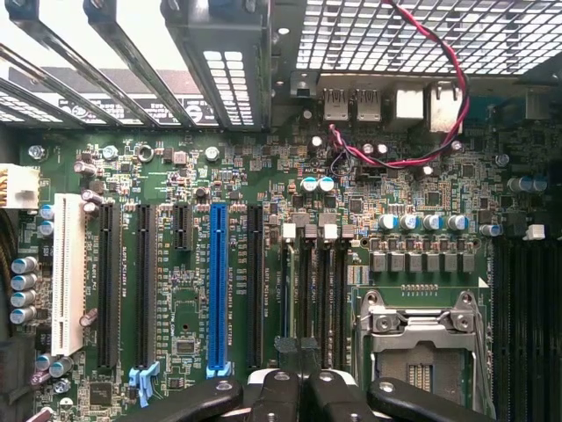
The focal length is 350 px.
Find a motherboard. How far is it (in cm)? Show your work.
Position in the image: (204, 255)
Opposite edges: (36, 275), (494, 265)
Size in the image = √((494 - 36)² + (275 - 265)²) = 458 px
Real size ≈ 26.8 cm
Distance = focal length · real size / size in the image = 350 · 26.8 / 458 = 20.5 cm
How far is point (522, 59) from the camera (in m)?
0.15
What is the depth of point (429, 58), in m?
0.15
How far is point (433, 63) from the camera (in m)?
0.16
